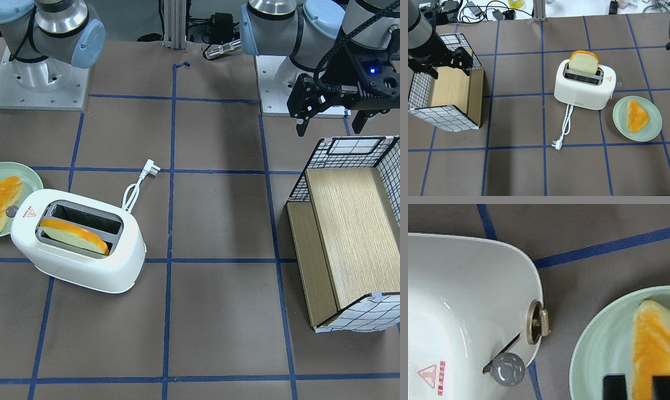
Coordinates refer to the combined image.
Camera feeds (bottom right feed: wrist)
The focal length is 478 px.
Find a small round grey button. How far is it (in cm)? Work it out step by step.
Location: (509, 368)
Edge pixels: (495, 358), (521, 381)
Span in the image = √((521 - 495)² + (381 - 358)²) = 35 px
Actual span ≈ 2.4 cm
Depth = focal length · actual span / span in the image = 478 · 2.4 / 35 = 32.8 cm
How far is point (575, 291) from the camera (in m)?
0.470
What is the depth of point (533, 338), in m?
0.426
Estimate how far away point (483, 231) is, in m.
0.472
